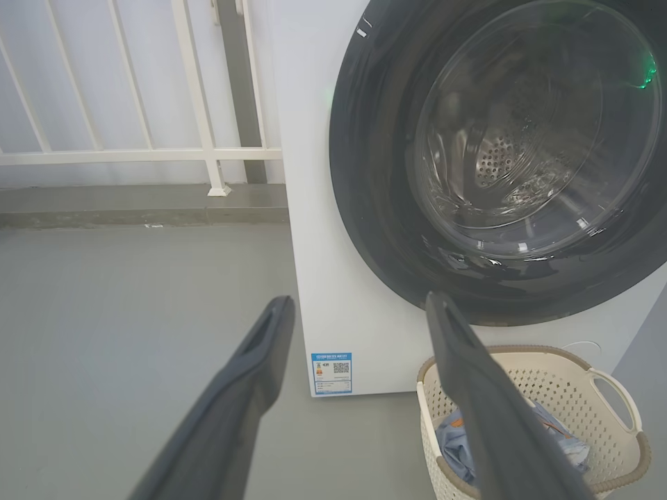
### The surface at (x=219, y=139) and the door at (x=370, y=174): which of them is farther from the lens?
The surface at (x=219, y=139)

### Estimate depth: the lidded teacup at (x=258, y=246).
Not found

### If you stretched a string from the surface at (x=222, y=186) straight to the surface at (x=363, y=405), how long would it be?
Around 83.5 cm

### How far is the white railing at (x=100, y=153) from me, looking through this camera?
Around 110.0 cm

